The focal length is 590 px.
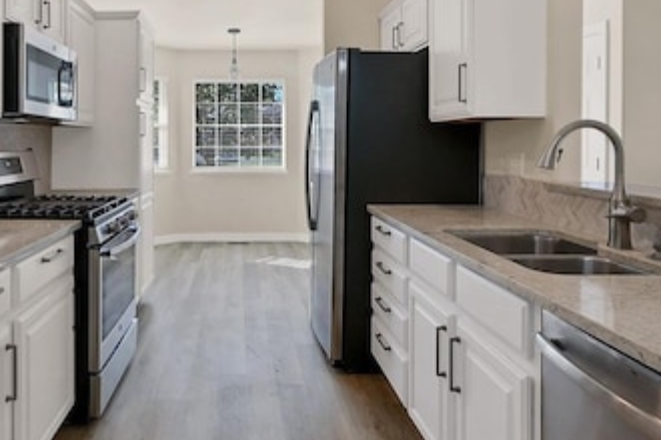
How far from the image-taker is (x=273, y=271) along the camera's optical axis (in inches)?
223

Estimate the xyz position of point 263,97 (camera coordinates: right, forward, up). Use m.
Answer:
(-0.86, 7.28, 1.57)

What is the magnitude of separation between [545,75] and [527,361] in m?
1.63

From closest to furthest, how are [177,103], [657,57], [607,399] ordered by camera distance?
[607,399]
[657,57]
[177,103]

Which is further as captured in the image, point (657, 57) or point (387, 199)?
point (657, 57)

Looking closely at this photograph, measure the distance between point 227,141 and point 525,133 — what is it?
16.1ft

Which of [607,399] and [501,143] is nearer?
[607,399]

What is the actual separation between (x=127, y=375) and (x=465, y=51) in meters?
2.29

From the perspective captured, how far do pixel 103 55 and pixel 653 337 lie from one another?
3495 mm

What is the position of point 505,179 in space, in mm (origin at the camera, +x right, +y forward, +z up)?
(843, 3078, 222)

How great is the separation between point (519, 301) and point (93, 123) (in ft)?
9.90

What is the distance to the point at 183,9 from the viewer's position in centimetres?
499

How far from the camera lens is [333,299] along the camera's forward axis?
328cm

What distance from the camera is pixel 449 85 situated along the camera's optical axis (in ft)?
9.46

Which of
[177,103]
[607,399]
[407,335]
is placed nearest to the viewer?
[607,399]

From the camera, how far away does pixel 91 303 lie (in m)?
2.43

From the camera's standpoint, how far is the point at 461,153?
3.29m

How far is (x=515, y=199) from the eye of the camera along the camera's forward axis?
297 cm

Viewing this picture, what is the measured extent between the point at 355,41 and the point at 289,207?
3463mm

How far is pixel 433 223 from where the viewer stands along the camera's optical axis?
2.56 m

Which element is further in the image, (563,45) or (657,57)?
(657,57)

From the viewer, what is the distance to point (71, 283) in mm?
2325

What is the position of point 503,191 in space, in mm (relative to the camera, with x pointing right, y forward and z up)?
(835, 3094, 164)
